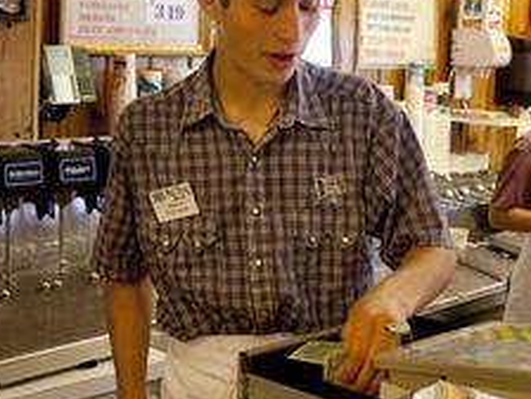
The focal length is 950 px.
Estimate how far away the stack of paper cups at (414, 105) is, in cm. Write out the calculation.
Edge pixels: (416, 62), (419, 139)
Real span ~ 35.0 cm
Span in pixels = sqrt((419 - 416)**2 + (139 - 62)**2) = 77 px
Depth = focal length * real span / span in pixels = 950 * 35.0 / 77 = 431.8 cm
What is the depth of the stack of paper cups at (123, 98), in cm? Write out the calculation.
Edge pixels: (119, 55), (112, 134)
Real span ~ 26.6 cm
Span in pixels = sqrt((119 - 112)**2 + (134 - 55)**2) = 79 px
Depth = focal length * real span / span in pixels = 950 * 26.6 / 79 = 319.9 cm
